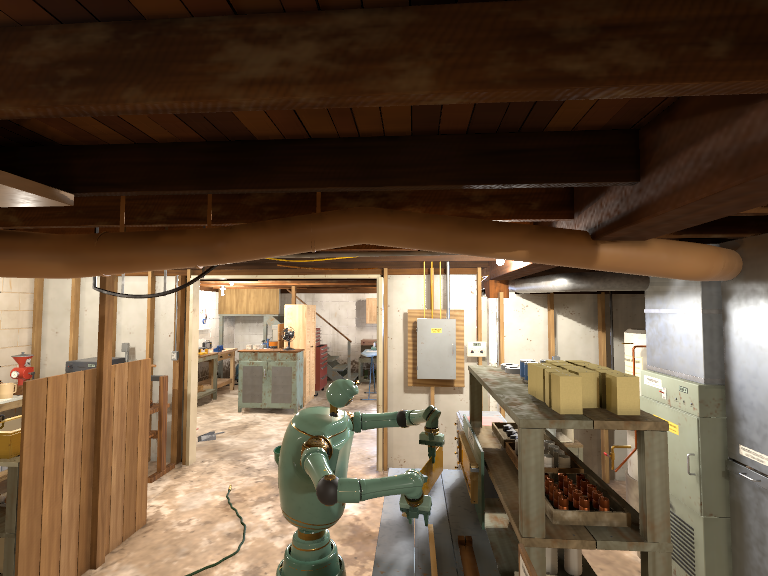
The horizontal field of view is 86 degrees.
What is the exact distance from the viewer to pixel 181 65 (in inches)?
35.31

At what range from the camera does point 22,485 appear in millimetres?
2276

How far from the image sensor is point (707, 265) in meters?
1.834

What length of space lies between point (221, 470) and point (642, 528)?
169.01 inches

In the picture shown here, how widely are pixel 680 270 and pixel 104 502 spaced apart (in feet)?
12.113

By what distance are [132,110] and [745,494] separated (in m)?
3.128

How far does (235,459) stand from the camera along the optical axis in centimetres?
474.5

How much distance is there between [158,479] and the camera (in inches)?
164.85

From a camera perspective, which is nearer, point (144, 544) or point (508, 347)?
point (144, 544)

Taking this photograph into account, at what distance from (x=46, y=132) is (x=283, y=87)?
1.202 meters

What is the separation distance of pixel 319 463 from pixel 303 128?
3.980 feet

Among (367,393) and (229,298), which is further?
(229,298)

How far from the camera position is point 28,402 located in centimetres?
231.2

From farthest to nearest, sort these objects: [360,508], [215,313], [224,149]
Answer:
[215,313], [360,508], [224,149]

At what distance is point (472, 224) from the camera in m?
1.876

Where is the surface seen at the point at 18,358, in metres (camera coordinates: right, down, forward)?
(-3.586, 0.692, 4.064)

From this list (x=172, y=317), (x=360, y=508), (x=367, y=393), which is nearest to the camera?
(x=360, y=508)

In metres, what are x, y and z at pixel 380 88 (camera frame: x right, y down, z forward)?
(-0.007, -0.415, 0.862)

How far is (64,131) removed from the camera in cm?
149.4

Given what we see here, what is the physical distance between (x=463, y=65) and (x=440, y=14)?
120 mm

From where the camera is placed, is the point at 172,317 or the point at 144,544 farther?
the point at 172,317

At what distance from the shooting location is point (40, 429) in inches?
93.94

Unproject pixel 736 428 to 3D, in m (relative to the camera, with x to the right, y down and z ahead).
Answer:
(1.898, 0.757, 2.230)
